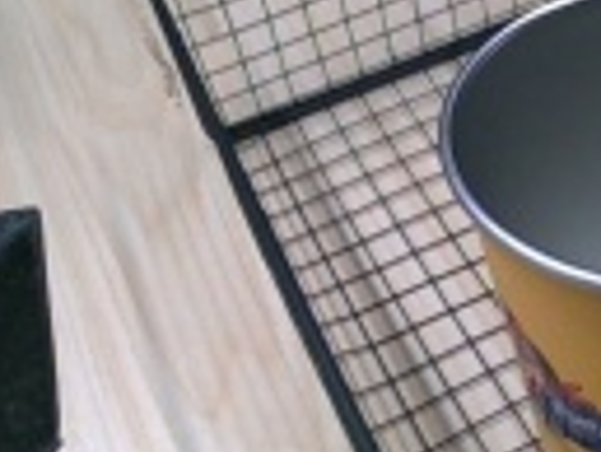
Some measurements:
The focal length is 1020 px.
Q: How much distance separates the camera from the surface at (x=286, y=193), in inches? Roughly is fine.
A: 14
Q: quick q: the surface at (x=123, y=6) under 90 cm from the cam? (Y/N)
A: Y
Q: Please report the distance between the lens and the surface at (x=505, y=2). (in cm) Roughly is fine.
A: 39
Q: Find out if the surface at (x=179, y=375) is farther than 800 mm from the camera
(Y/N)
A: N
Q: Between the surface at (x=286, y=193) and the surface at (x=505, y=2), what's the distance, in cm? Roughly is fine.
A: 12
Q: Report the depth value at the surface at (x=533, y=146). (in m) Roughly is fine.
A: 0.19
